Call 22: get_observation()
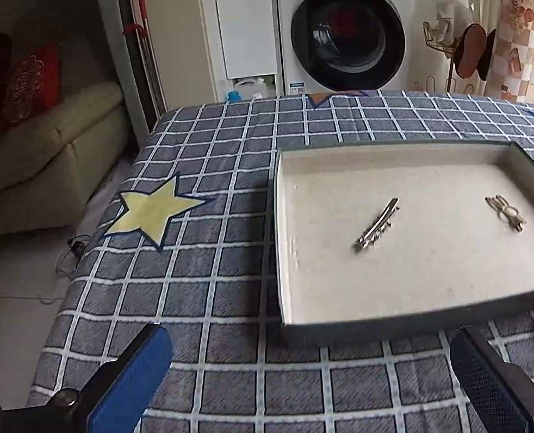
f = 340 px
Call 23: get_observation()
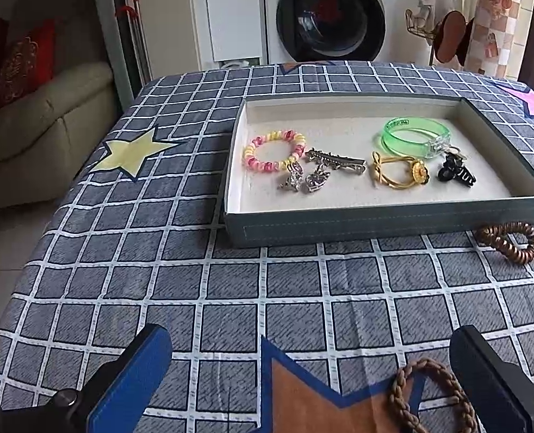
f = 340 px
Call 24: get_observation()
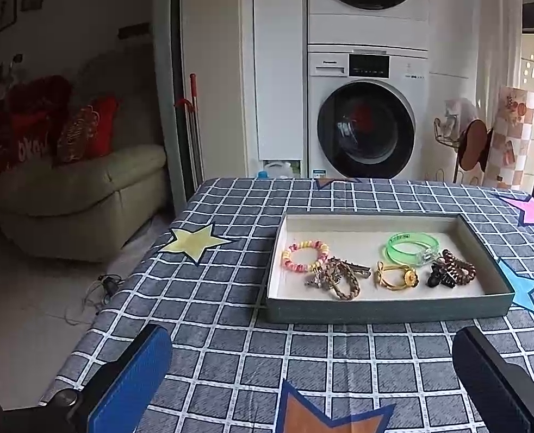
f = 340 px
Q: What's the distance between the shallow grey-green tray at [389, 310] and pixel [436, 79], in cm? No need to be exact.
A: roughly 153 centimeters
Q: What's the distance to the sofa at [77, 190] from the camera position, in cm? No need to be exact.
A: roughly 116 centimeters
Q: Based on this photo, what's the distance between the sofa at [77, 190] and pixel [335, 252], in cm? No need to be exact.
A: roughly 110 centimeters
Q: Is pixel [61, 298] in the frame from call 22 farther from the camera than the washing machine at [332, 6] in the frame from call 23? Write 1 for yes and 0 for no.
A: 0
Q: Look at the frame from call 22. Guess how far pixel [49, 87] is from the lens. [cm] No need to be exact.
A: roughly 121 centimeters
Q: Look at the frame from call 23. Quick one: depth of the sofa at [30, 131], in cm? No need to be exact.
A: roughly 90 centimeters
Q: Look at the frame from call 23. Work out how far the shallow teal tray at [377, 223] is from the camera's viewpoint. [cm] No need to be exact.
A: roughly 24 centimeters
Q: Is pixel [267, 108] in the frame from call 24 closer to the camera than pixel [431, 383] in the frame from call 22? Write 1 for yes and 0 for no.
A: 0
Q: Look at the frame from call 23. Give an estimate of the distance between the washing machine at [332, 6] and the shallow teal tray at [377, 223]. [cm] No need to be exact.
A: roughly 131 centimeters
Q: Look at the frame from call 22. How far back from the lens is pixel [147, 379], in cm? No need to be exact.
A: roughly 9 centimeters
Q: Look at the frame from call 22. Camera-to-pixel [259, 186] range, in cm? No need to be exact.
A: roughly 36 centimeters
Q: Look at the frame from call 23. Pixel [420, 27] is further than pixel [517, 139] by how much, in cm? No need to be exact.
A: roughly 85 centimeters
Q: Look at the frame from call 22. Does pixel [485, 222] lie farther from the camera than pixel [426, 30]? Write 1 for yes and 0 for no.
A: 0
